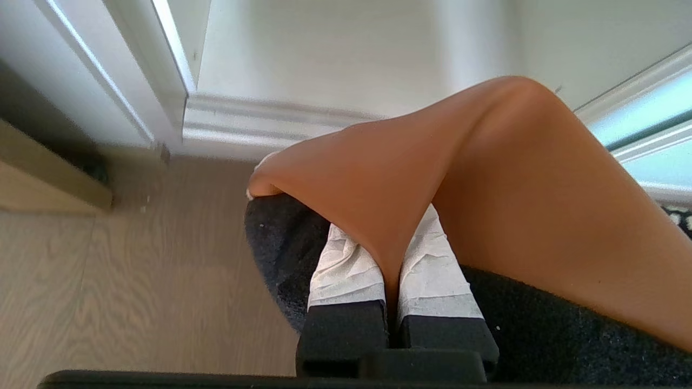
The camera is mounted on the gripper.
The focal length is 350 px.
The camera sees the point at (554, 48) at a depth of 0.737 m.
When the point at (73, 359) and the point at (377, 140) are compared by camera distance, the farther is the point at (73, 359).
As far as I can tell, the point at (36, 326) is 0.644 m from the camera.
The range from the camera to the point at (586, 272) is 0.119 m.
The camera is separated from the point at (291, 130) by 0.739 m.
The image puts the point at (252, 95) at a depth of 0.729 m.
